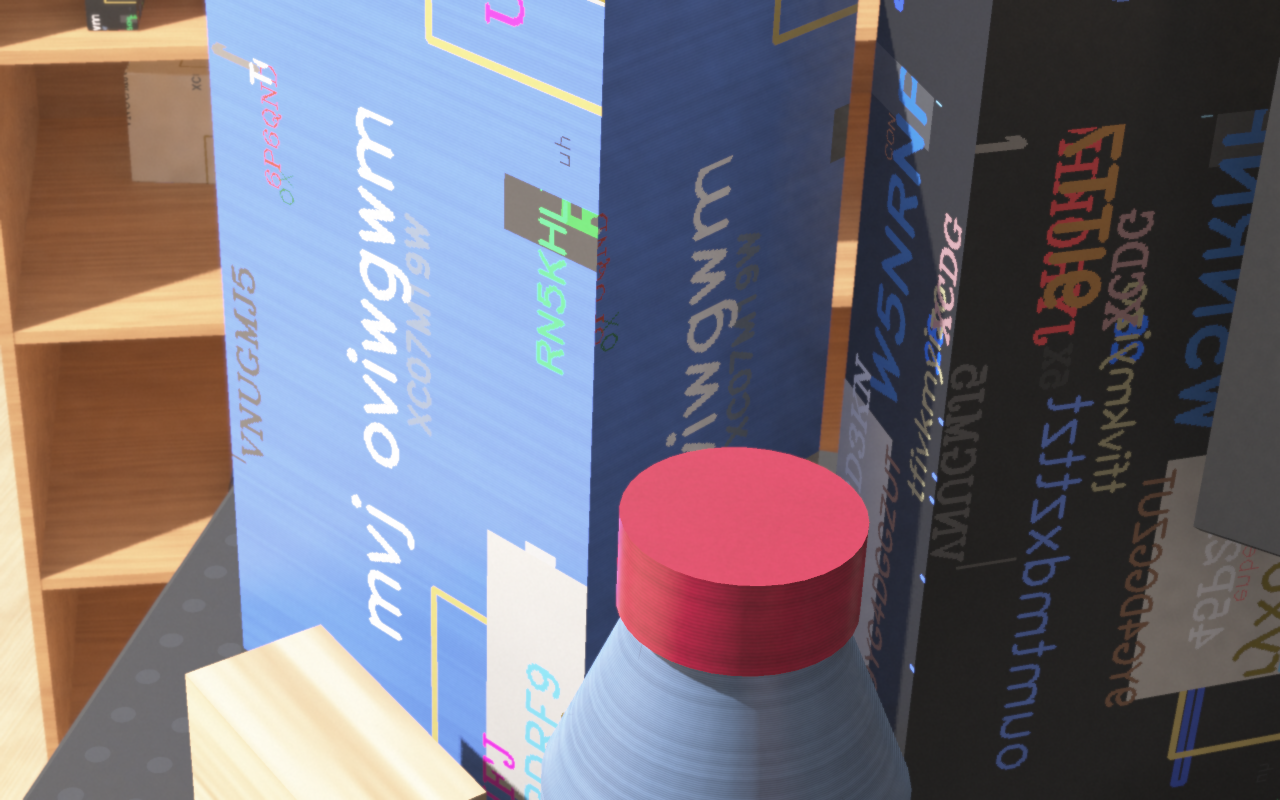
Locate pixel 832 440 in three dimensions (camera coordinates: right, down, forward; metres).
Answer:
(0.129, 0.027, 1.627)

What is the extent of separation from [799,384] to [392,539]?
3.05 inches

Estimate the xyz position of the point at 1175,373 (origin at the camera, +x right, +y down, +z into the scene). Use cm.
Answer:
(8.6, -0.4, 39.0)

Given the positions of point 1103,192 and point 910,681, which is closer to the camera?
point 1103,192

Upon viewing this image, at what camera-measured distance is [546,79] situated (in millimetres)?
360

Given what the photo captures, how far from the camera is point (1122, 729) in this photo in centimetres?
42.8

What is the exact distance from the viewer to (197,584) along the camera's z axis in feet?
1.64

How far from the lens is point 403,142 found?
389 mm

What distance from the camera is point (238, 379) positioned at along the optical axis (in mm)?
448

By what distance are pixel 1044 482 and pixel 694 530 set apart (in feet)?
0.40

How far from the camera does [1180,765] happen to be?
43.7cm

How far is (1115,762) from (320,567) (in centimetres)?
14.9

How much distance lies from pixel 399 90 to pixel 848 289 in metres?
1.08

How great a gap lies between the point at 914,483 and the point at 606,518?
0.05 meters

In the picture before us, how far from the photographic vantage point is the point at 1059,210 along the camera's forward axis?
366mm

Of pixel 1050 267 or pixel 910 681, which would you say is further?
pixel 910 681

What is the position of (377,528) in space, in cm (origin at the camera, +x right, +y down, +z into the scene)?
(-4.7, 2.3, 43.4)

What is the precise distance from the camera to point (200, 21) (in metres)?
1.33

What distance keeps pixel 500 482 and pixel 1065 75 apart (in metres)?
0.12

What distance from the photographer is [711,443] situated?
40.9 centimetres
